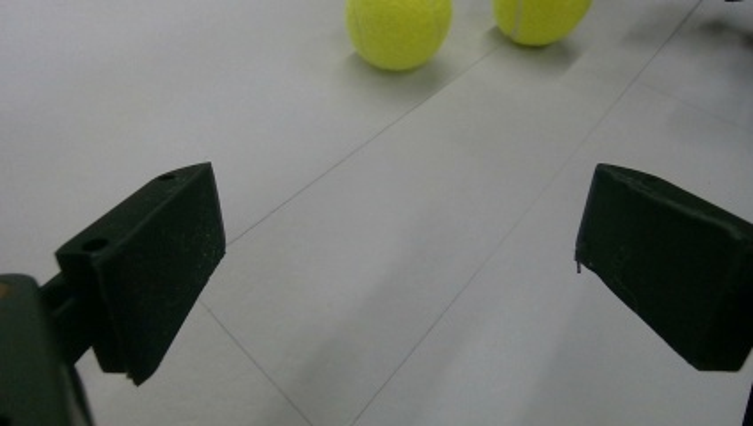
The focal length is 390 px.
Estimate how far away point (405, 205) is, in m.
0.194
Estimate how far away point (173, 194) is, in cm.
7.6
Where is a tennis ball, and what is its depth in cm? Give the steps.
Location: (398, 29)
Opposite edges: (350, 35), (444, 35)
Apparent size = 444 - 350 = 94 px
Physical size ≈ 5.7 cm
Depth = focal length * physical size / apparent size = 390 * 5.7 / 94 = 23.6 cm
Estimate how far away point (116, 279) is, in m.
0.061
